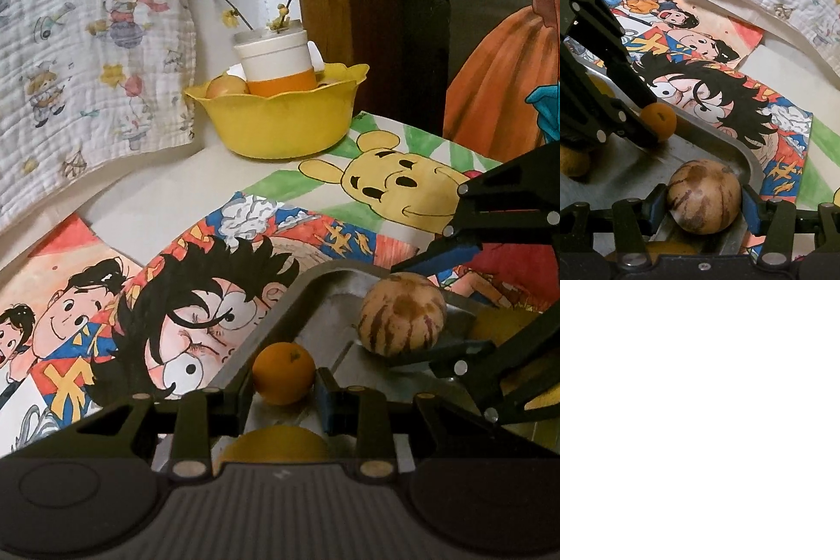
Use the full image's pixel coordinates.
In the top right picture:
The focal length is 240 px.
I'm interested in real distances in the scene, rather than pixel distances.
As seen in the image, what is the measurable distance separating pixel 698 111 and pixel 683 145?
49 millimetres

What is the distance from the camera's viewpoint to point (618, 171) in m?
0.179

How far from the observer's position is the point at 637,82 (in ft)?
0.593

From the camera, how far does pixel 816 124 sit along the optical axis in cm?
29.3

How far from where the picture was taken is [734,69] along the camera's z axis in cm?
31.8

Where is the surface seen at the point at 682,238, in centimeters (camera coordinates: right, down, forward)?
(-1.2, 6.7, 15.4)

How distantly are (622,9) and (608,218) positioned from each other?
408mm

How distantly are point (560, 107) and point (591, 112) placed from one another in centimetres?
2.7

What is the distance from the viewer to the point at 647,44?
305 millimetres

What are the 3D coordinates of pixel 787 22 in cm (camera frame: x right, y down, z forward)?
(14.7, -19.8, 34.8)

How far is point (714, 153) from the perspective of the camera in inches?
8.43

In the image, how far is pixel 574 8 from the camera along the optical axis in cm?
11.7

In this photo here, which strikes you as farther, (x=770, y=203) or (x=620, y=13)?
(x=620, y=13)

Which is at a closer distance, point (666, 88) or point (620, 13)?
point (666, 88)

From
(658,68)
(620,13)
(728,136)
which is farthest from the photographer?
(620,13)

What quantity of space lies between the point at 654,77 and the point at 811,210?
8.80 inches

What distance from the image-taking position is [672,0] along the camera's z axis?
0.439 meters

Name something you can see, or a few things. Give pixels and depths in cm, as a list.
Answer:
- tray [721, 136]: 21.7 cm
- striped fruit [704, 200]: 12.9 cm
